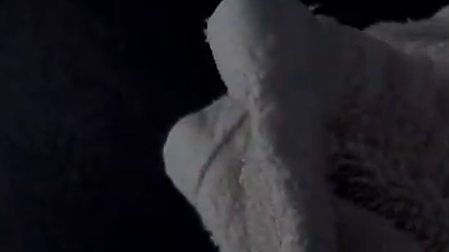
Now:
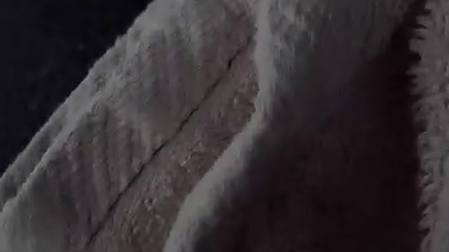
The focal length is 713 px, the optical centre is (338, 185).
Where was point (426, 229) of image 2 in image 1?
out of view
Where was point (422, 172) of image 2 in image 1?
[410, 218]
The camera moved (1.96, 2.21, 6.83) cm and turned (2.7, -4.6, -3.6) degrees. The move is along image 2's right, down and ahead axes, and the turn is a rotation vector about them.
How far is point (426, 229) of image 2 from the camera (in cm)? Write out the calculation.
Match in image 1: out of view, so can't triangulate
Estimated depth: about 12.4 cm
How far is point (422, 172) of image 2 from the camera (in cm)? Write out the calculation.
Match in image 1: (410, 218)
Lens distortion: small
Without the rotation = (410, 218) rotated by (-2.7, 4.6, 3.6) degrees = (465, 259)
Disparity in y = 259 - 172 = 87 px
Pixels from centre = 259 - 185 = 74 px
Depth = (focal length * move down - pixels from centre * move ahead) / disparity = (713 * 2.21 - 74 * 6.83) / 87 = (1575.73 - 505.42) / 87 = 1070.31 / 87 = 12.3 cm
